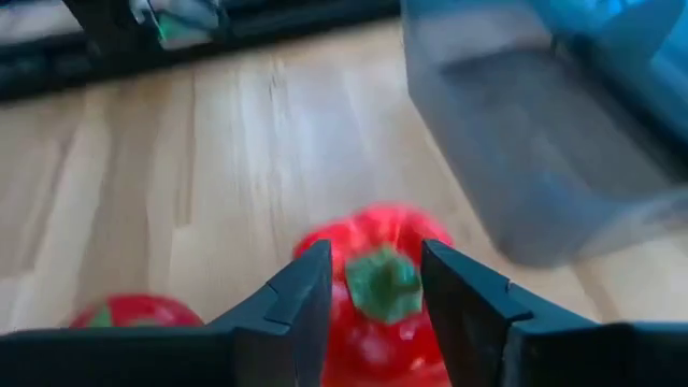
**So how far away from us is pixel [366, 111] in this picture?
(1) 13 centimetres
(2) 26 centimetres**
(2) 26 centimetres

**What's the spatial distance between pixel [224, 62] and the red pepper at [383, 290]?
(1) 14 centimetres
(2) 27 centimetres**
(2) 27 centimetres

**Could you work out the distance between the grey basket at [526, 151] and pixel [556, 234]?
(1) 9 centimetres
(2) 5 centimetres
(3) 17 centimetres**
(1) 9 centimetres

**Depth reading at pixel [32, 196]?
(1) 41 centimetres
(2) 25 centimetres**
(2) 25 centimetres

**what is distance of the red pepper at [383, 290] to the camera
(1) 23 centimetres
(2) 14 centimetres**
(2) 14 centimetres

**Quick one: depth of the grey basket at [526, 151]?
(1) 47 centimetres
(2) 23 centimetres
(3) 11 centimetres
(4) 94 centimetres**
(2) 23 centimetres

**How far back from the lens is pixel [377, 359]?
(1) 5 centimetres
(2) 7 centimetres
(3) 13 centimetres
(4) 9 centimetres**
(3) 13 centimetres

**Farther one, pixel [466, 300] or pixel [224, 62]?
(1) pixel [224, 62]
(2) pixel [466, 300]**
(1) pixel [224, 62]

